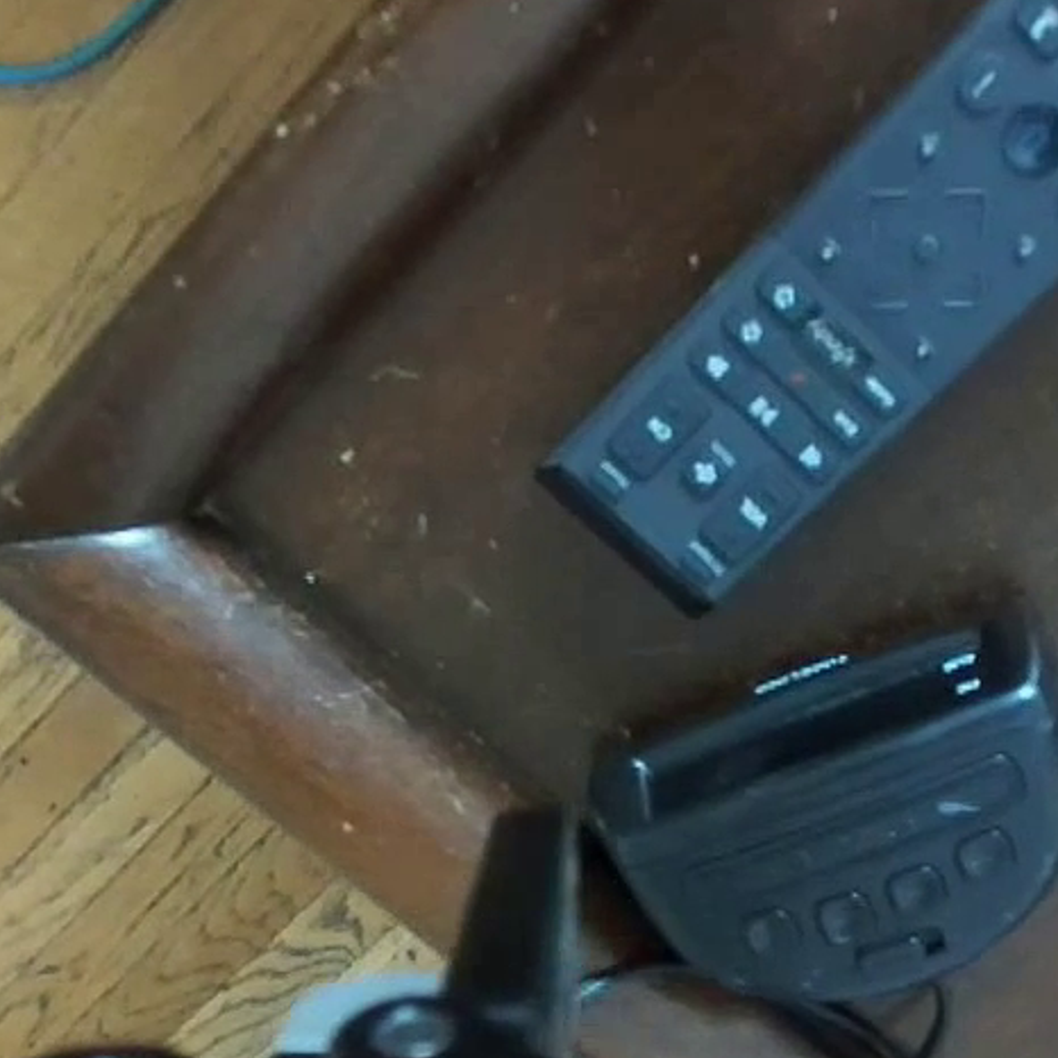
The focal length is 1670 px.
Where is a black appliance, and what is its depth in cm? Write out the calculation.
Location: (829, 836)
Edges: (792, 670), (919, 986)
Size in pixels = sqrt((919 - 792)^2 + (986 - 670)^2) = 341 px
True size ≈ 7.0 cm
Depth = focal length * true size / size in pixels = 1670 * 7.0 / 341 = 34.3 cm
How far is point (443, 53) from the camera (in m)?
0.296
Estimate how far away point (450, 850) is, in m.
0.345
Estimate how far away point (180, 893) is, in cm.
113.8
